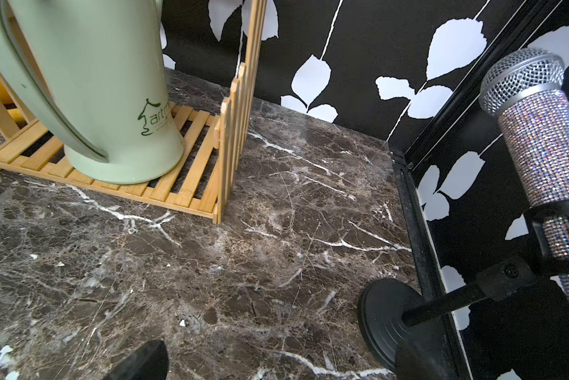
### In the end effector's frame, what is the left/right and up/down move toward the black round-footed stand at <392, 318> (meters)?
Right by 0.142 meters; down by 0.153 meters.

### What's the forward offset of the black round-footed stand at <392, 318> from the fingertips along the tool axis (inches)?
5.9 inches.

